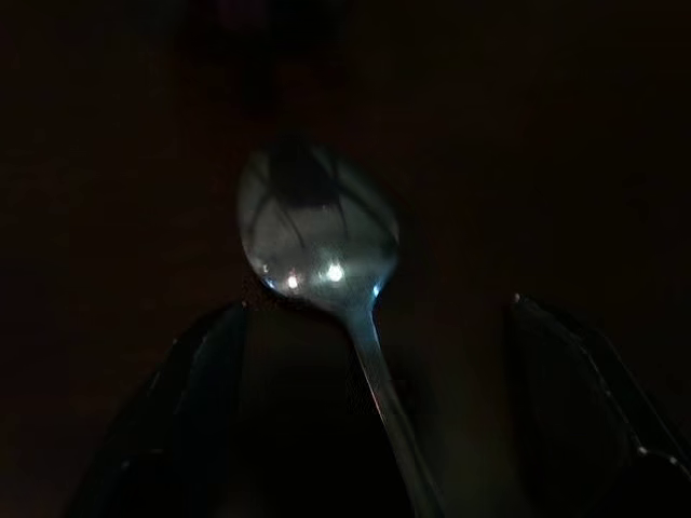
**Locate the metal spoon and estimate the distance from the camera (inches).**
321,247, 4.2 inches

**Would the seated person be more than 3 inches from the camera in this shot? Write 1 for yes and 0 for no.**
No seated person visible

